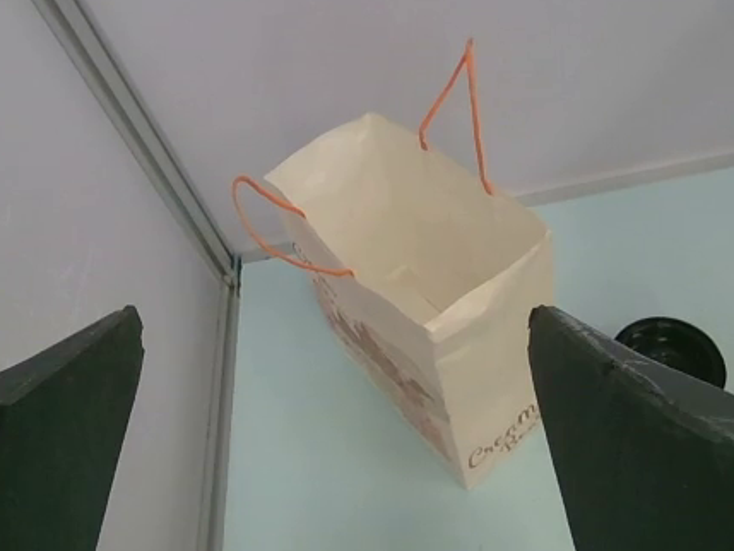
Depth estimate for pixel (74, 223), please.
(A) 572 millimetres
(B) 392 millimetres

(A) 572 millimetres

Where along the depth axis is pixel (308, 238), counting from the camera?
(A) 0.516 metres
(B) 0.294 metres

(A) 0.516 metres

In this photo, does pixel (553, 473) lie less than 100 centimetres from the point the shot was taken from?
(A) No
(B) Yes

(B) Yes

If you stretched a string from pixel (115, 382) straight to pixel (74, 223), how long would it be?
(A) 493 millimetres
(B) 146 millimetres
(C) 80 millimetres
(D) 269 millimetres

(A) 493 millimetres

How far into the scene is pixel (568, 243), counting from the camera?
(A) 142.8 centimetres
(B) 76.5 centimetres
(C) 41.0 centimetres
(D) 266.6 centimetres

(B) 76.5 centimetres

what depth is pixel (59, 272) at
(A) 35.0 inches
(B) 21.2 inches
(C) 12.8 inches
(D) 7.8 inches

(B) 21.2 inches

